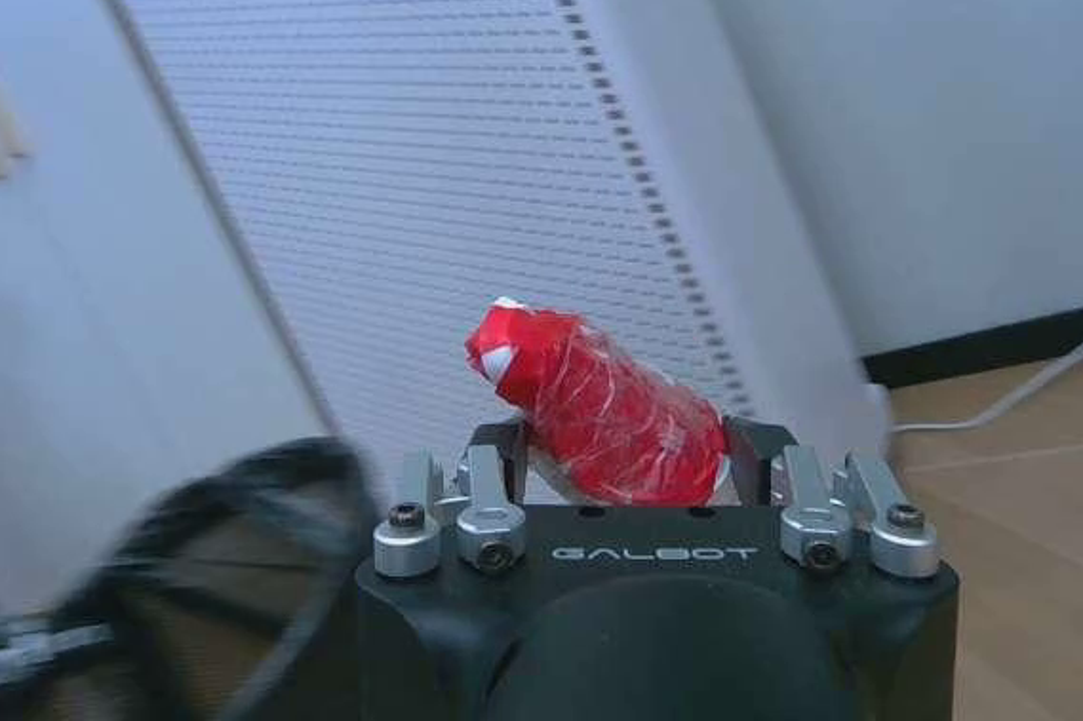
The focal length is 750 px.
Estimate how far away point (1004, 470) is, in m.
0.829
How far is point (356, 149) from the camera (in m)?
0.736
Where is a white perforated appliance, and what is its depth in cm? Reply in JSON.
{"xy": [431, 35], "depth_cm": 65.4}
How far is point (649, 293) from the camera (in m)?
0.643
